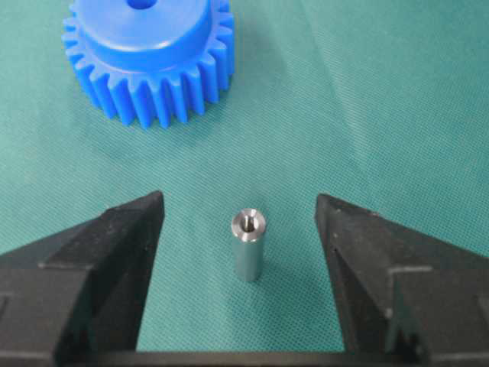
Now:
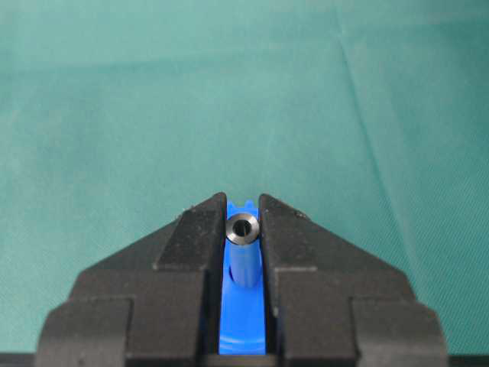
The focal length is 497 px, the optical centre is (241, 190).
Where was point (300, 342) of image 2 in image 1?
on the gripper
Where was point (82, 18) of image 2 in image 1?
out of view
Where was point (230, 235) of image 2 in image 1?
moved
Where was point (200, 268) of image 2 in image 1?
on the gripper
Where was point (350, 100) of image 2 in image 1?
out of view
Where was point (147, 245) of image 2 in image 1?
on the gripper
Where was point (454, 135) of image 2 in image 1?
out of view
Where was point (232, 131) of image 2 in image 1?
out of view
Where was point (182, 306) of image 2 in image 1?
on the gripper
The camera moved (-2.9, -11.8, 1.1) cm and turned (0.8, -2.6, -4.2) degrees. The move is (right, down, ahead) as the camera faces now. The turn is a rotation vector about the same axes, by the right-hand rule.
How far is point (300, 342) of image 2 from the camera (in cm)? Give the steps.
In image 1: it moves with the camera, so can't triangulate
Depth by eye ≈ 8.1 cm
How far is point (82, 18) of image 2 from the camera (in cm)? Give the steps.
In image 1: out of view, so can't triangulate
Depth by eye ≈ 33.6 cm
